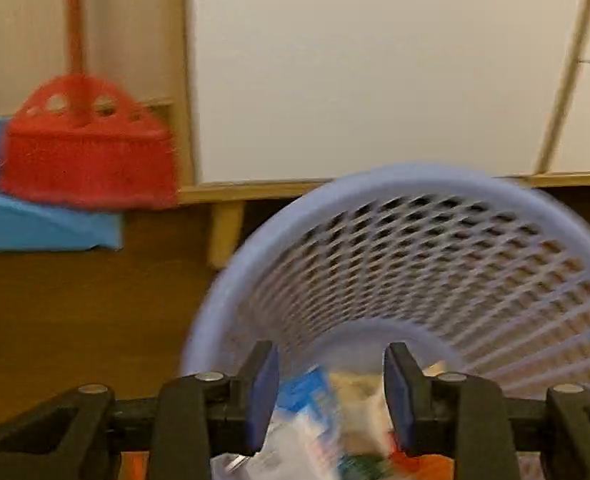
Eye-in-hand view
Query: Work out how far pixel <175, 478> is from the camera's viewpoint. (Unit: meters)
Result: 0.07 m.
Query: Work out how far pixel <193, 317> is from the camera's viewpoint. (Unit: meters)
Result: 0.53 m.
Query: Work out how far pixel <117, 240> is from the camera's viewpoint. (Unit: meters)
Result: 0.61 m.
Query: Work out how far pixel <520, 162> is from the camera's viewpoint. (Unit: meters)
Result: 0.51 m.
Query: Work out how far pixel <372, 52> is from the camera's viewpoint. (Unit: meters)
Result: 0.42 m.
Query: Work out how far pixel <83, 250> is from the camera's viewpoint. (Unit: meters)
Result: 0.60 m.
Query: How far does the camera sit from pixel <546, 79>? (Unit: meters)
Result: 0.45 m.
